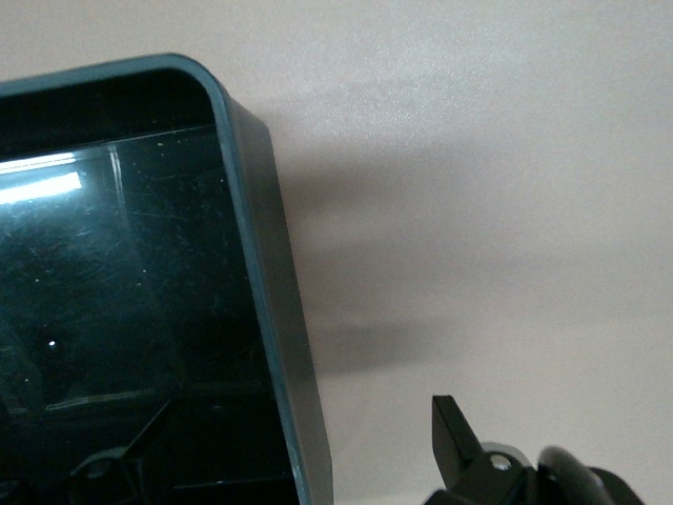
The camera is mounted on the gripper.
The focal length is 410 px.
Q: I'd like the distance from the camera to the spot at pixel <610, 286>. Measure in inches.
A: about 8.7 inches
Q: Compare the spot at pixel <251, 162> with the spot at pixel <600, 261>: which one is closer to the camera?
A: the spot at pixel <251, 162>
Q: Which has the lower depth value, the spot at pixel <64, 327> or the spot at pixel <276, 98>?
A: the spot at pixel <276, 98>
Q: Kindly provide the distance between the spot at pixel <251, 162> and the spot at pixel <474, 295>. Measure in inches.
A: about 5.7 inches
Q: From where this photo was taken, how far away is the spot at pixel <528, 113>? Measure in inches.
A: about 7.8 inches
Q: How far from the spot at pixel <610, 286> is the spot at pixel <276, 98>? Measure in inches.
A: about 8.0 inches
